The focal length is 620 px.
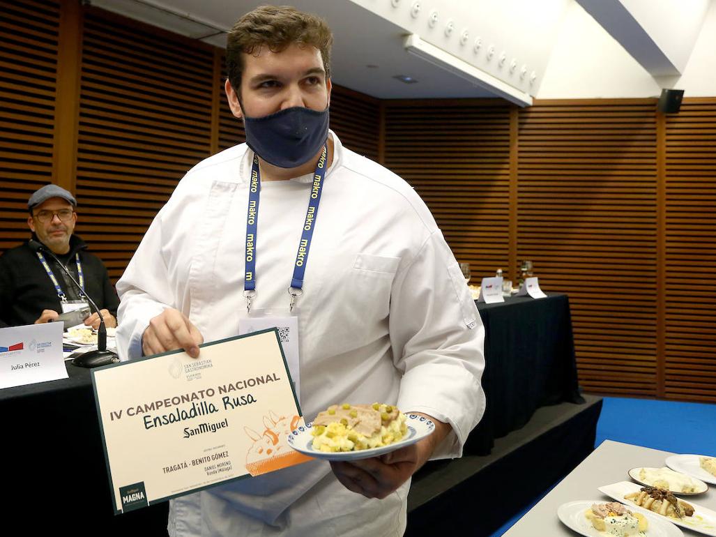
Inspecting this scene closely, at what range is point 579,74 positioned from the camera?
22.9ft

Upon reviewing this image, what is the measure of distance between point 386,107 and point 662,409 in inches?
173

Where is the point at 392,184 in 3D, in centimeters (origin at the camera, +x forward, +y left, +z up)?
(129, -7, 18)

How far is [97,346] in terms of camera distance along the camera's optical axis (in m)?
2.31

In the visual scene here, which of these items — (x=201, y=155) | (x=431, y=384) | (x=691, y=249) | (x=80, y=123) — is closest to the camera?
(x=431, y=384)

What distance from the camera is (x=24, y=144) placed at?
4253 mm

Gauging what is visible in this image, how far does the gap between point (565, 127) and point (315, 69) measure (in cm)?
640

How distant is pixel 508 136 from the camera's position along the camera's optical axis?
23.5 feet

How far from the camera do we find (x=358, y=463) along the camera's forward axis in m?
0.97

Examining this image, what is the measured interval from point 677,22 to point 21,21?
5569 mm

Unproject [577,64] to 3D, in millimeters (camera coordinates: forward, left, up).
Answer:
(6958, -2440, 2269)

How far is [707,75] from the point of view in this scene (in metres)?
6.56

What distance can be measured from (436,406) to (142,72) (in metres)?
4.60

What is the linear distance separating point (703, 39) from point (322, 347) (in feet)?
22.9

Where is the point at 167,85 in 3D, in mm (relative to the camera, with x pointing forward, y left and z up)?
(5091, 1591, 1529)

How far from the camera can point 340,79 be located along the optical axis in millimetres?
6416

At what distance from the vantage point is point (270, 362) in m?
1.10

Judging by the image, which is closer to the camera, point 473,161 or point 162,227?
point 162,227

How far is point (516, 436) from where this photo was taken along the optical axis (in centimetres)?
401

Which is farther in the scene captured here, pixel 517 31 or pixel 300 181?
pixel 517 31

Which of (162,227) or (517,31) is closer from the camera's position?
(162,227)

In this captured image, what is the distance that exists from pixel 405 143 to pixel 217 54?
8.64 feet

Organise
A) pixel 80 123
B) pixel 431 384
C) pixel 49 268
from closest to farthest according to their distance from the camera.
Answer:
1. pixel 431 384
2. pixel 49 268
3. pixel 80 123
